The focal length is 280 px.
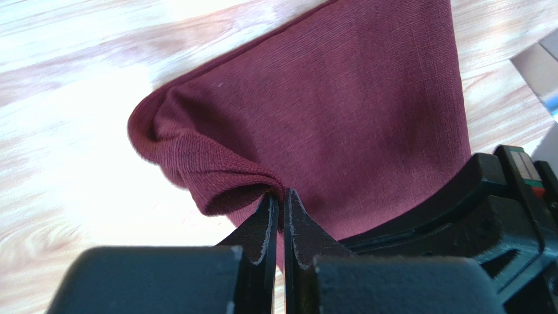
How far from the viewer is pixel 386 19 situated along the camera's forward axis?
0.170 m

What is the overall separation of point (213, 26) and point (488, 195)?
0.154 metres

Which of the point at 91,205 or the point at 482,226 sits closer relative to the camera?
the point at 482,226

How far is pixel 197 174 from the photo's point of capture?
5.49 inches

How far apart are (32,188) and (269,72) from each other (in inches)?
5.88

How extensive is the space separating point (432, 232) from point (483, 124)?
142mm

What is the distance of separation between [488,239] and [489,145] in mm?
174

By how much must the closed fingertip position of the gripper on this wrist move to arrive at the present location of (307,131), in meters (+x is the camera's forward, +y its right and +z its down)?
(0.038, 0.017, -0.038)

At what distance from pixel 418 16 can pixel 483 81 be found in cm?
8.2

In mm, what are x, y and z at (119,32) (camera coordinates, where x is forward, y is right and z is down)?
(138, -80, -63)

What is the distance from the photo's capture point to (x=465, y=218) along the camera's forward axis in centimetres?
12.2

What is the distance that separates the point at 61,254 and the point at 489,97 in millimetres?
326

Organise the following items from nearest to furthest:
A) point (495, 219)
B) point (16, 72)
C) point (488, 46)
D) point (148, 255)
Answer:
point (148, 255), point (495, 219), point (16, 72), point (488, 46)

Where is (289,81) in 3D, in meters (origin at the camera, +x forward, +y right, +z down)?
(0.170, 0.004, -0.047)

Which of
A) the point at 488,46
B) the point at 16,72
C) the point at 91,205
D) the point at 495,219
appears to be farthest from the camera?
the point at 488,46

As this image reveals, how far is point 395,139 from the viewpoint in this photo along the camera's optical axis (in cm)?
20.8

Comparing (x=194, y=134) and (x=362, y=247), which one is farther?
(x=362, y=247)

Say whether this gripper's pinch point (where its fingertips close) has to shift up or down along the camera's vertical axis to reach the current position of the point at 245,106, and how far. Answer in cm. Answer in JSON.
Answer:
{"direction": "up", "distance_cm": 5.1}

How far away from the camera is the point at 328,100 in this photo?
183 mm

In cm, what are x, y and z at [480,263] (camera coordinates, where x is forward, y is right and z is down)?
(10.8, 7.6, 4.0)

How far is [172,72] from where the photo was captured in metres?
0.152

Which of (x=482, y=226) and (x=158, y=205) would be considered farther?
(x=158, y=205)

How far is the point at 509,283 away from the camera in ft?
0.355

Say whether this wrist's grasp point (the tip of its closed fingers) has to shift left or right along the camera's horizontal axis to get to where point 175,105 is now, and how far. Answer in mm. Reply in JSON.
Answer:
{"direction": "left", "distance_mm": 58}

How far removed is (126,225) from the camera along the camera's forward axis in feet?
0.603

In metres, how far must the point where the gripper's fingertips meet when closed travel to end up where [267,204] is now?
0.033

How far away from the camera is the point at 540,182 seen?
0.120 meters
